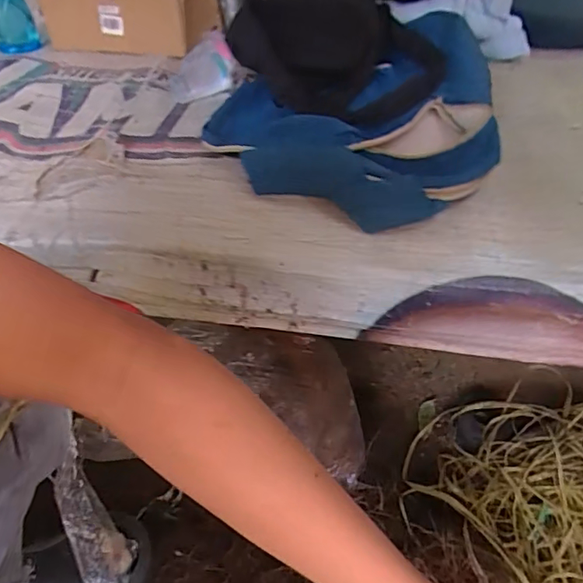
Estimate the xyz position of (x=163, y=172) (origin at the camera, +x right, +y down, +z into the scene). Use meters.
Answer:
(-0.161, -0.150, 0.623)

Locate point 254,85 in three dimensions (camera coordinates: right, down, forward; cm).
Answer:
(-5.6, -31.3, 75.2)

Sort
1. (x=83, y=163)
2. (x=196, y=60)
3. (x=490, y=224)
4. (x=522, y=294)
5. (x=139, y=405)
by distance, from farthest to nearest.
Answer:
(x=196, y=60), (x=83, y=163), (x=490, y=224), (x=522, y=294), (x=139, y=405)

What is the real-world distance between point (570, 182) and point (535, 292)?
194 mm

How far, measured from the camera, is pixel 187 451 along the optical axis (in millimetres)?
280

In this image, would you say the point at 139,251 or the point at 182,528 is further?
the point at 182,528

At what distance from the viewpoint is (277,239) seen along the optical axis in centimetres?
52.8

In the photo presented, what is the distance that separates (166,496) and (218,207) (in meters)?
0.401

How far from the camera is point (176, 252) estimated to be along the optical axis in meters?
0.519

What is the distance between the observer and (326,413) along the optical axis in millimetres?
645

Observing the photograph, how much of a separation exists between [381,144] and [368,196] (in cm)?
8.6

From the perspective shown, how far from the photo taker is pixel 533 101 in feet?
2.466

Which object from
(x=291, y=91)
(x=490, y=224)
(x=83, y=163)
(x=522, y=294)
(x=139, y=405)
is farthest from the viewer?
(x=291, y=91)

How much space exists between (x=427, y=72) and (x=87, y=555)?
28.68 inches

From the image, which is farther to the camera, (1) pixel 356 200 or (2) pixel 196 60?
(2) pixel 196 60

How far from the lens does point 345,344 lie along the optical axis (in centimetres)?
88.0

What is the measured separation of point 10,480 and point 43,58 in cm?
72.8

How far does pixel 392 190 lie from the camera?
1.803 feet

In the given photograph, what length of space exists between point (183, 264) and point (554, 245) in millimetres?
386

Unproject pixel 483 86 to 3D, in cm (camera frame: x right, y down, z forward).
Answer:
(26.6, -28.3, 68.8)

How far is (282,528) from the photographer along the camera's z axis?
0.284 metres

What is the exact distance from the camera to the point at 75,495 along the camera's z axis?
22.24 inches

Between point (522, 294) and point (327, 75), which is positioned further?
point (327, 75)
